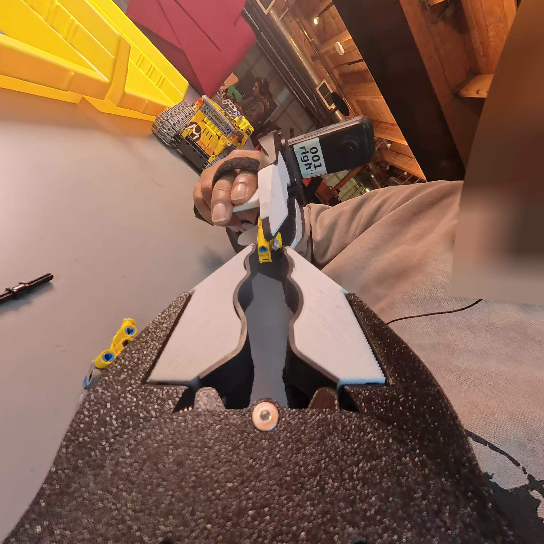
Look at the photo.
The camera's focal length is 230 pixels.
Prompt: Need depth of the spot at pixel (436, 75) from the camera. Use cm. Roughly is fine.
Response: 321 centimeters

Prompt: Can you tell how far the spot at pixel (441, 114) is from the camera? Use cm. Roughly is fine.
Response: 350 centimeters

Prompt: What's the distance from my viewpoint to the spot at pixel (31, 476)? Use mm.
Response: 94 millimeters

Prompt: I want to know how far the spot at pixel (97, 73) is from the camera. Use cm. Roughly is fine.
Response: 28 centimeters

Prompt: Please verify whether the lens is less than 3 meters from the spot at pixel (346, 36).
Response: nope

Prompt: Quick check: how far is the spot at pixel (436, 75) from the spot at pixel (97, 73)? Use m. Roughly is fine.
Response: 4.61 meters

